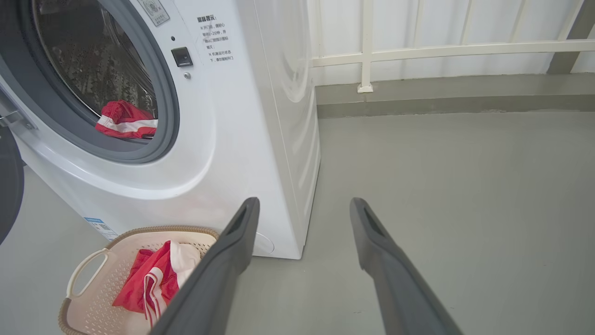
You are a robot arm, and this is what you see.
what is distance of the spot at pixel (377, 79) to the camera Roughly 112.9 cm from the viewpoint.
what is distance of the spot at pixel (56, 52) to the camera Roughly 40.8 cm from the viewpoint.
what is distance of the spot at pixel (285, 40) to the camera Roughly 35.6 cm from the viewpoint.
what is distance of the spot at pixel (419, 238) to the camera Roughly 52.1 cm from the viewpoint.
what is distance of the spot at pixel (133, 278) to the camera Roughly 46.0 cm from the viewpoint.
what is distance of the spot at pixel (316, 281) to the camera Roughly 48.1 cm from the viewpoint.
